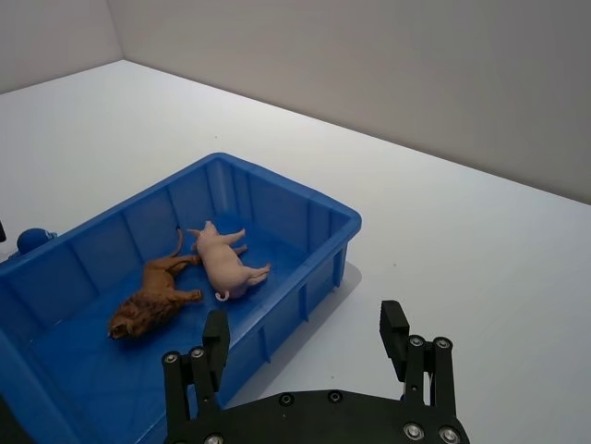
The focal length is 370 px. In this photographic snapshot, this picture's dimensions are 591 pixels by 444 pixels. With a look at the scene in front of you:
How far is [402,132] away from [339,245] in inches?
12.27

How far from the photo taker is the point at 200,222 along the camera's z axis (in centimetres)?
38.7

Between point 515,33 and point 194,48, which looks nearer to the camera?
point 515,33

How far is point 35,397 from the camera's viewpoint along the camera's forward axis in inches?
7.50

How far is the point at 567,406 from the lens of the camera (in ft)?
0.82

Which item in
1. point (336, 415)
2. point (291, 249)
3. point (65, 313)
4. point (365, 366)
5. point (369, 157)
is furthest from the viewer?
point (369, 157)

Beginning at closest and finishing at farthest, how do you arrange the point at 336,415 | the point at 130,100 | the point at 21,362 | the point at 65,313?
the point at 336,415 < the point at 21,362 < the point at 65,313 < the point at 130,100

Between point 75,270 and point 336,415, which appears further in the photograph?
point 75,270

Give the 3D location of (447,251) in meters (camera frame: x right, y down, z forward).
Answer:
(0.155, 0.029, 0.365)

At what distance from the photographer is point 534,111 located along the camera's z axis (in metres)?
0.41

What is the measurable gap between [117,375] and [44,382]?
6.8 cm

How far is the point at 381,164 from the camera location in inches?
19.24

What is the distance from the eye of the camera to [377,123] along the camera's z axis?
0.54 metres

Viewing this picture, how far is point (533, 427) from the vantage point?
0.24 m

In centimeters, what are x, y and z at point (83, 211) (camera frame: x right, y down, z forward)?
(-24.5, -1.3, 42.1)

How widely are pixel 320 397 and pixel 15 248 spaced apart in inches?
15.79

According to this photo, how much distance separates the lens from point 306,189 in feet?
1.08

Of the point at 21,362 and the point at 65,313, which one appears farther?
the point at 65,313

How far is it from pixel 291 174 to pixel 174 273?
8.20 inches

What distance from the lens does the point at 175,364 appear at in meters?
0.14

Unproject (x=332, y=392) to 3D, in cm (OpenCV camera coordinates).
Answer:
(1.2, 5.3, 11.3)

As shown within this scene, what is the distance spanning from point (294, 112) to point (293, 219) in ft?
1.08

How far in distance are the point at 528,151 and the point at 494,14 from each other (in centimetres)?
15.9
